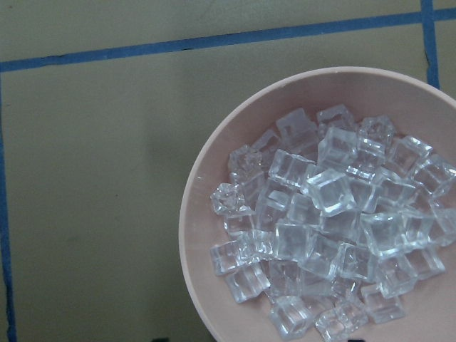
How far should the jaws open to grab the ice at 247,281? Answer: Just about 2.7 centimeters.
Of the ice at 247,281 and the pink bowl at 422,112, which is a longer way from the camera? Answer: The ice lies farther out.
